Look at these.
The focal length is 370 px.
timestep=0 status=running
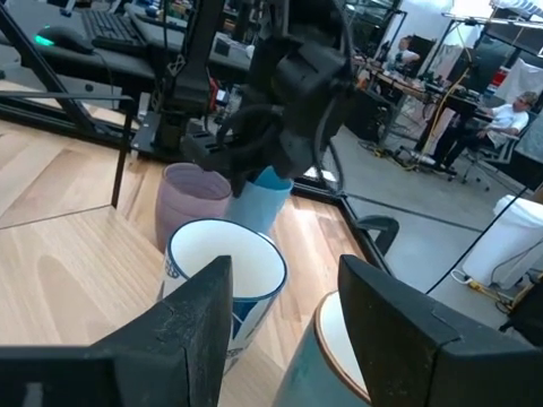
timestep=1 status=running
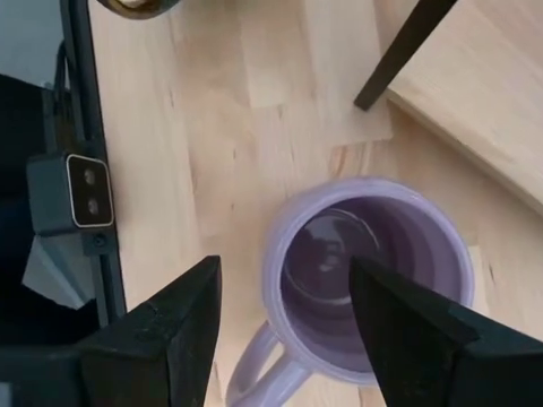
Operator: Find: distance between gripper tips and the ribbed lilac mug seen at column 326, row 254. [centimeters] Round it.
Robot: 14
